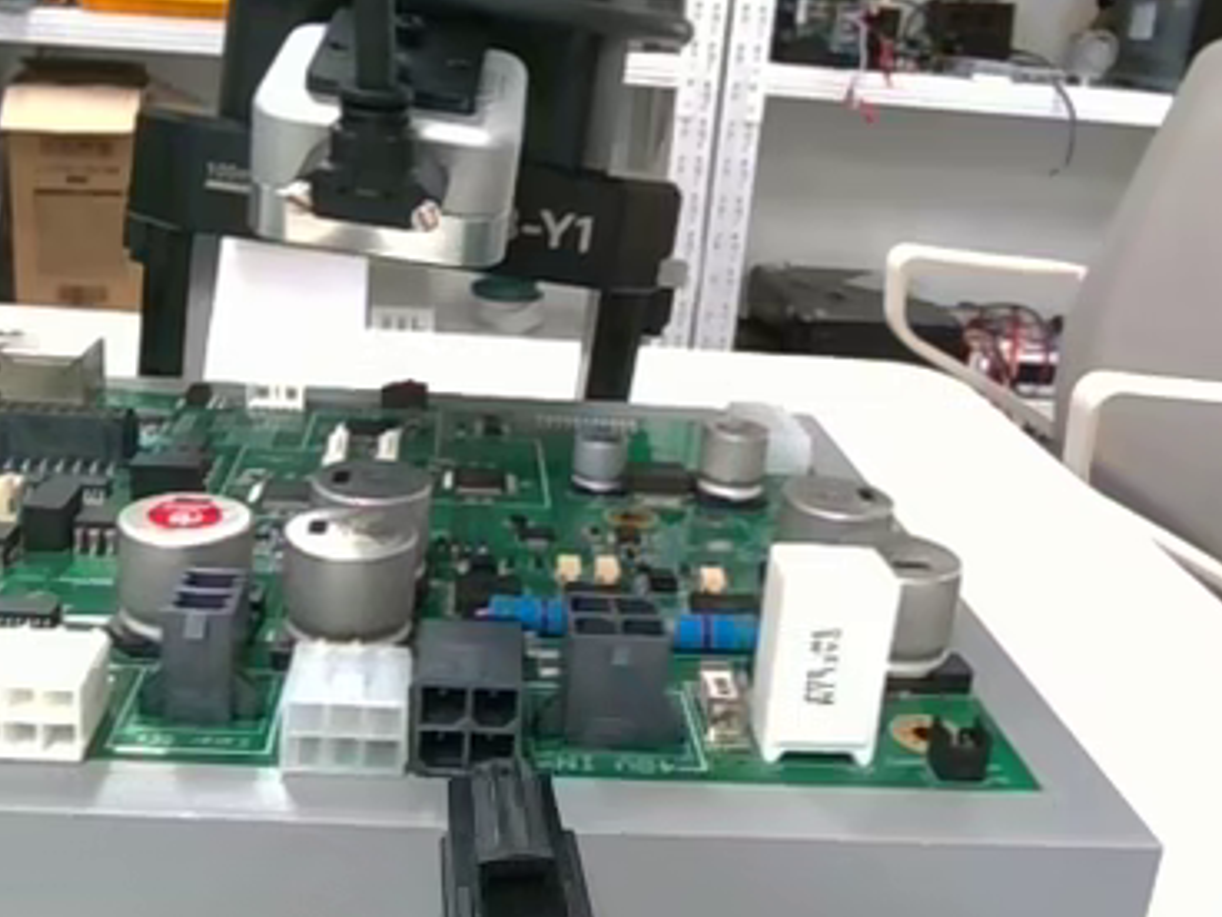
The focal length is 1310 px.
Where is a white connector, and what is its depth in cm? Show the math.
Pixel: (327, 709)
Edges: (280, 707), (406, 707)
Span in pixels = 406 − 280 = 126 px
Actual span ≈ 1.5 cm
Distance = focal length × actual span ÷ span in pixels = 1310 × 1.5 ÷ 126 = 15.6 cm
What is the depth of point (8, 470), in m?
0.238
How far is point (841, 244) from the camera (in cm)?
288.7
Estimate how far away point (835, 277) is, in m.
2.875
